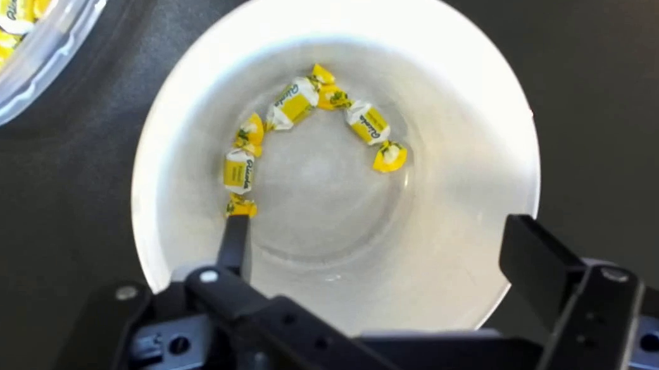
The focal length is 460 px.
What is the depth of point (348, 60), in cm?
21.8
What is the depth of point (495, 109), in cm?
19.7
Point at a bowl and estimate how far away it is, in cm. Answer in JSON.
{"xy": [375, 244], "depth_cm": 24.9}
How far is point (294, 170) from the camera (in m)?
0.243
